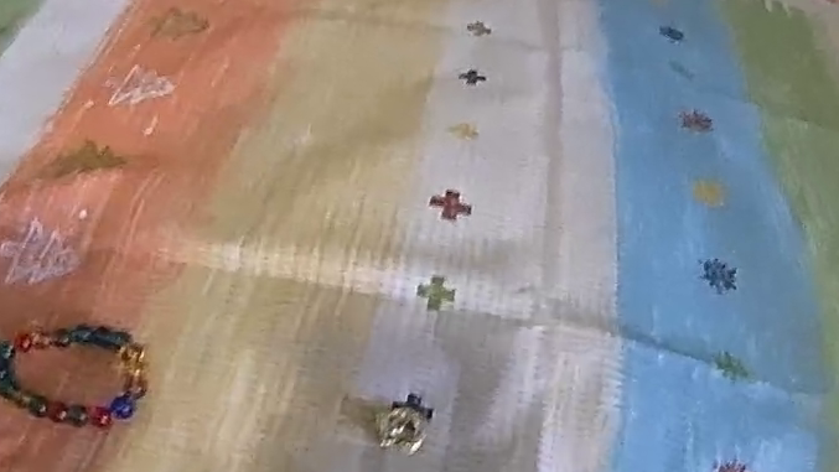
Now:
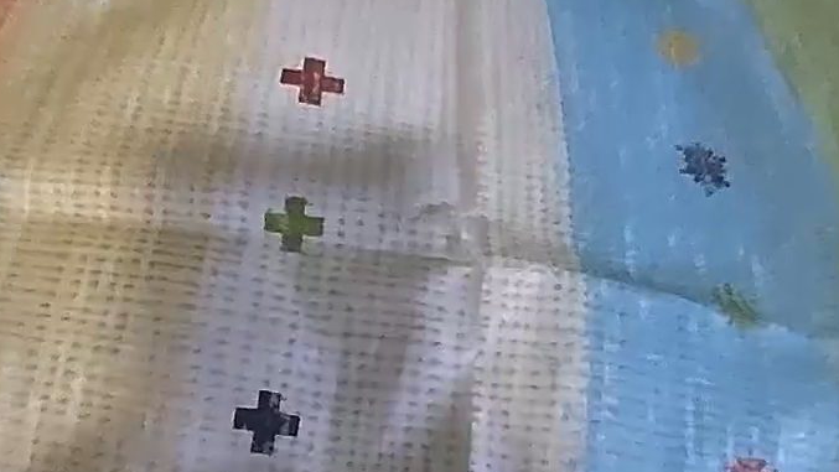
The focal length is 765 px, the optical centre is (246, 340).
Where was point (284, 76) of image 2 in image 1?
[432, 201]
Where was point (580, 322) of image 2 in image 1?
[616, 364]
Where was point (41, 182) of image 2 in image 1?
[270, 254]
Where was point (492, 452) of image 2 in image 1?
[554, 441]
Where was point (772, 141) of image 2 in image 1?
[774, 259]
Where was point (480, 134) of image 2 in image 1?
[559, 247]
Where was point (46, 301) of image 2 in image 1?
[271, 328]
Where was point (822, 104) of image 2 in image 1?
[821, 233]
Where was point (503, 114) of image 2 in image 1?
[576, 235]
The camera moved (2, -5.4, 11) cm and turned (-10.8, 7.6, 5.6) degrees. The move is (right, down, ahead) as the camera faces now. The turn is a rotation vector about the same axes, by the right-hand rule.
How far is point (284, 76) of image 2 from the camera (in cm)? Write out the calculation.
In image 1: (432, 201)
Lens distortion: too large to triangulate
Estimated depth ≈ 23.9 cm
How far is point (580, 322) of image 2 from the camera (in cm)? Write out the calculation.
In image 1: (616, 364)
Lens distortion: too large to triangulate
Estimated depth ≈ 20.2 cm
